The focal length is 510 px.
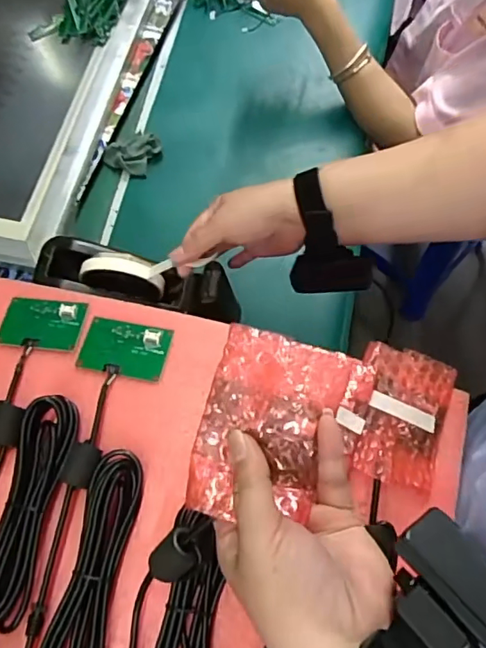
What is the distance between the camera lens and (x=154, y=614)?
335 millimetres

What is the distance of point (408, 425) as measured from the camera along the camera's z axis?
1.239ft

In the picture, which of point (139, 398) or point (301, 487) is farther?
point (139, 398)

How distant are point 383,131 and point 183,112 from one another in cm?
27.0

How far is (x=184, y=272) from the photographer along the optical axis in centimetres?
46.3

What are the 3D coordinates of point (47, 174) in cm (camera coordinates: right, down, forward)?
(-23.2, -17.7, 60.6)

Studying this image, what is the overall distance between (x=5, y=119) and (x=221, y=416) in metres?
0.595

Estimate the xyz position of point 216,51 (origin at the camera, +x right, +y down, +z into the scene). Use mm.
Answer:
(-35, -360, 677)

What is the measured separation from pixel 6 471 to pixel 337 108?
2.043ft

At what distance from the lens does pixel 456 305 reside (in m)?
1.321

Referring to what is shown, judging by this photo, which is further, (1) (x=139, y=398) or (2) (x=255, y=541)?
(1) (x=139, y=398)

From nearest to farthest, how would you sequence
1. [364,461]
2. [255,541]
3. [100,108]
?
[255,541] → [364,461] → [100,108]

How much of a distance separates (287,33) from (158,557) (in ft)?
2.210

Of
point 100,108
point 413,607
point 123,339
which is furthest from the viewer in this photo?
point 100,108

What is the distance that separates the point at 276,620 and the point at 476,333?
1244 millimetres

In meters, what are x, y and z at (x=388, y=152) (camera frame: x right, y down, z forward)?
(0.114, -0.134, 0.400)

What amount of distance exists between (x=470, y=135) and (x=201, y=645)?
0.392m

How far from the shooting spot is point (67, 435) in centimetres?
37.1

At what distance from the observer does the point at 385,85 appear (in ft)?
2.141

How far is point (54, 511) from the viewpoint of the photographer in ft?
1.133

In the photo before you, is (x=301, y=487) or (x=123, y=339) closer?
(x=301, y=487)

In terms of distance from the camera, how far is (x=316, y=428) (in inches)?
10.91

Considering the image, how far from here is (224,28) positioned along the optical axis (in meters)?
0.675
